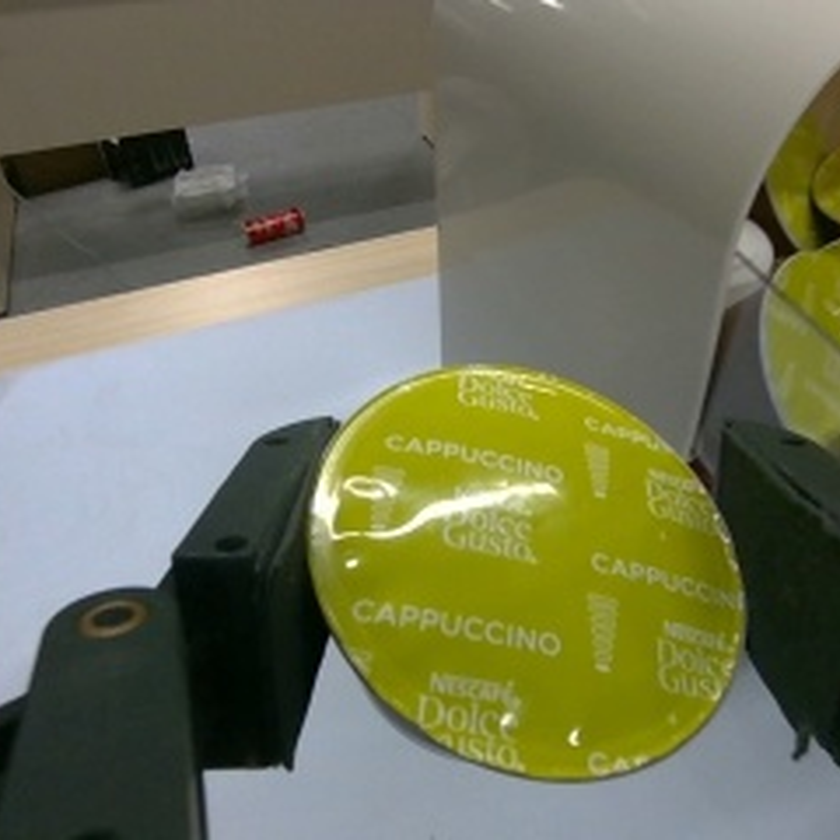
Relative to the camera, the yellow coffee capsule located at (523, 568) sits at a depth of 8.4 centimeters.
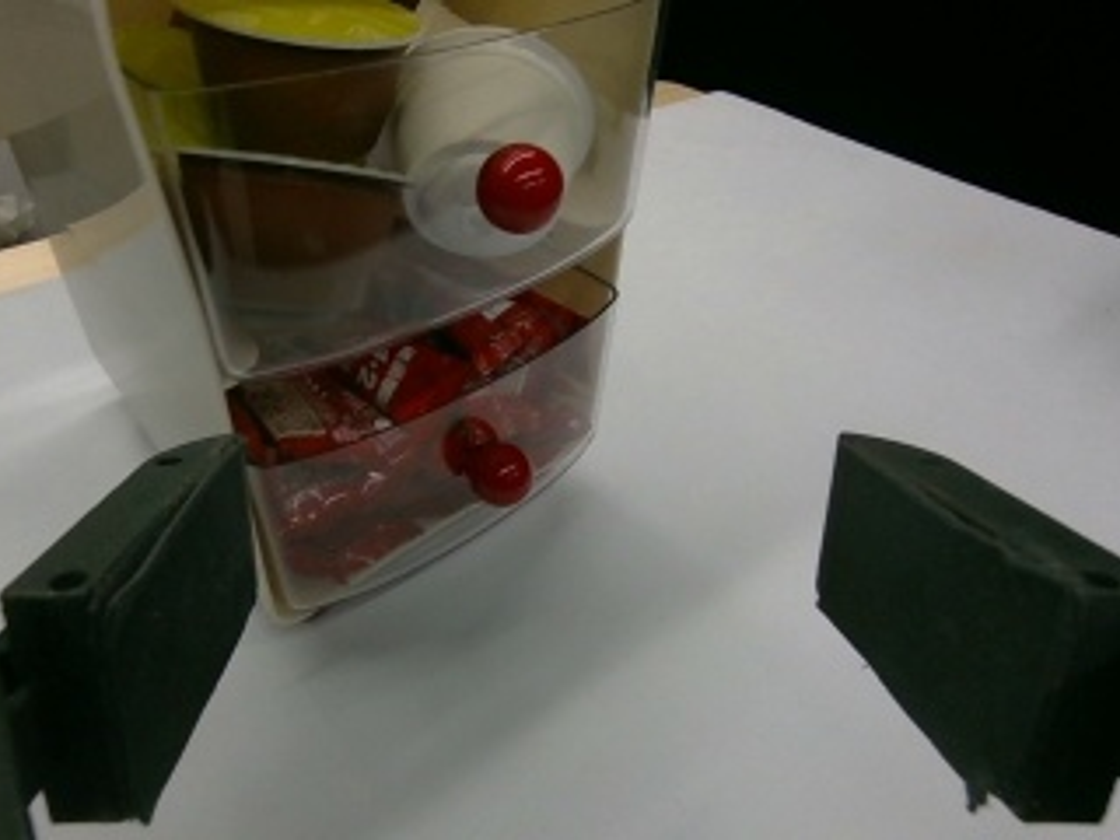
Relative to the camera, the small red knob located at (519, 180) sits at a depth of 14.4 centimeters.
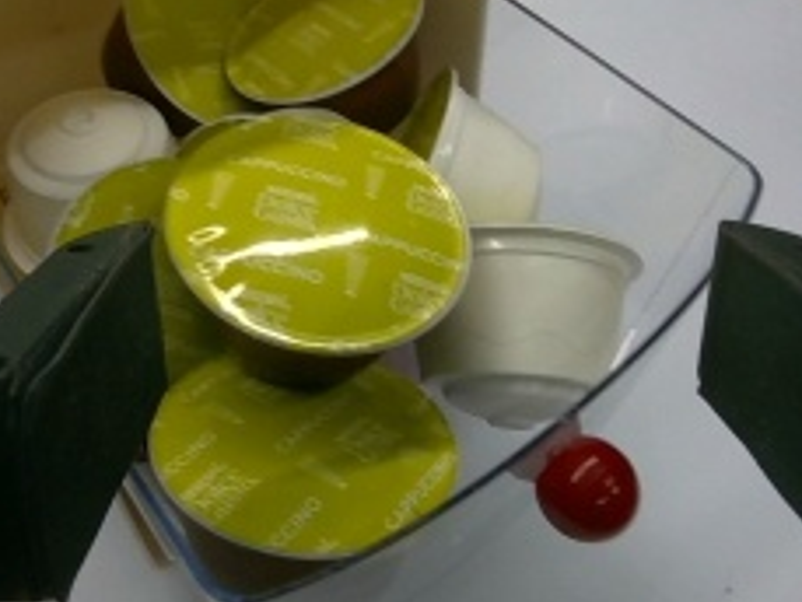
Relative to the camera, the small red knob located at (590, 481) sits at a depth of 12.4 centimeters.
